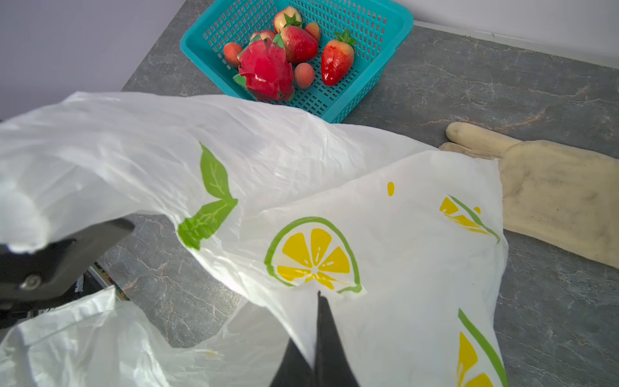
Prompt: Let me know whether the strawberry at pixel (338, 53) exceeds 3.1 cm in width.
Options: No | Yes
Response: Yes

Prompt: Measure how far the beige glove at pixel (559, 182) and the strawberry at pixel (338, 53) are from each other.
Options: 14 cm | 23 cm | 38 cm | 9 cm
Response: 38 cm

Prompt: How far off is the beige glove from whoever took this picture?
Options: 30 cm | 6 cm | 14 cm
Response: 30 cm

